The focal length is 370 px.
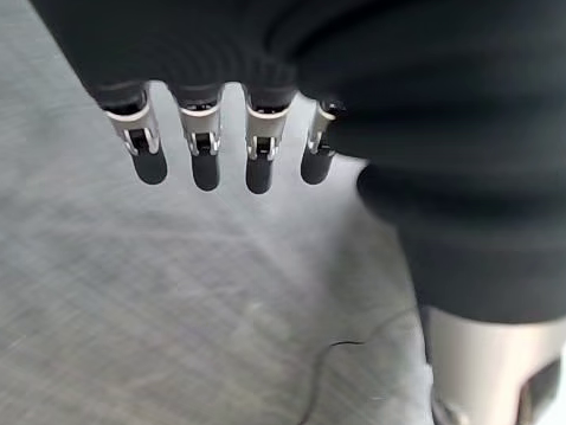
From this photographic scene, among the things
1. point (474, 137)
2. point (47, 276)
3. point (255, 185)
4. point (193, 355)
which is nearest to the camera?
point (474, 137)

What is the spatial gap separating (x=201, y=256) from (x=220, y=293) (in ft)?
0.348

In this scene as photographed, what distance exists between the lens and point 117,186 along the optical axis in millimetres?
701

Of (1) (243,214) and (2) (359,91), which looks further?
(1) (243,214)

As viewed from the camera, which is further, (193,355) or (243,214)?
(243,214)

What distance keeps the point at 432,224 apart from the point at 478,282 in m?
0.013

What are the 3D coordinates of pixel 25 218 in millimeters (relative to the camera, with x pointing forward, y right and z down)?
(560, -403, 9)

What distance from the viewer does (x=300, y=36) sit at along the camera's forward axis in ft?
0.175

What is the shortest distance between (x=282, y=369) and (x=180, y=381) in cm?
37.4

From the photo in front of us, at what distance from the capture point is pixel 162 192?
0.791 m

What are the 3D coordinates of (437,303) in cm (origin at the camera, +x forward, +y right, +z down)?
(6.7, 2.8, 1.7)

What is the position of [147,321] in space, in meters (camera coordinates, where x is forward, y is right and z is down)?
(0.708, -0.272, 0.218)

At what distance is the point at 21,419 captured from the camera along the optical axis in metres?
0.505

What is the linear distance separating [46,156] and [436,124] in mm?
694

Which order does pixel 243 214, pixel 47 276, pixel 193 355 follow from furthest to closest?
pixel 243 214
pixel 193 355
pixel 47 276

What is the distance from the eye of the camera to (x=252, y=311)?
0.972 metres

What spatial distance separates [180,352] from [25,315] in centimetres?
32.0

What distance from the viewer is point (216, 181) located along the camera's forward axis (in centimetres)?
20.6

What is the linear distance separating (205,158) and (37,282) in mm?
542

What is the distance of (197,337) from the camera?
80.1 centimetres

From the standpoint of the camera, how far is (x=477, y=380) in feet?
0.234

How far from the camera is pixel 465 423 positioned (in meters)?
0.078

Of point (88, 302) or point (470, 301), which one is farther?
point (88, 302)
